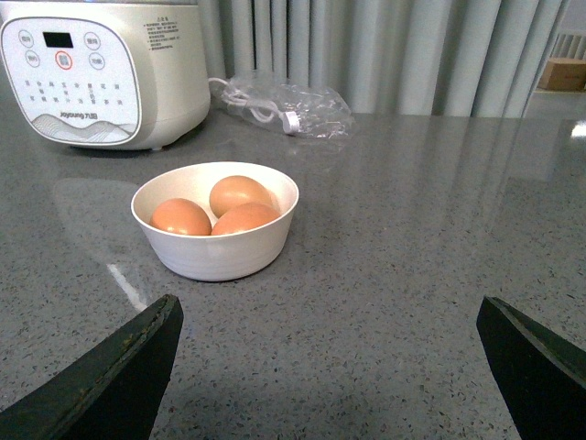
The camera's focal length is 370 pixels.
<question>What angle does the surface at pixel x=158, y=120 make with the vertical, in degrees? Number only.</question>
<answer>10</answer>
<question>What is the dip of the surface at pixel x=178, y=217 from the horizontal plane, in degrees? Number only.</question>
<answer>18</answer>
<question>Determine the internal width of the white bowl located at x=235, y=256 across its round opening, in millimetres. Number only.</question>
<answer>110</answer>
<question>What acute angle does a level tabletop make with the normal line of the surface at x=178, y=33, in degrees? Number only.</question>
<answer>4</answer>
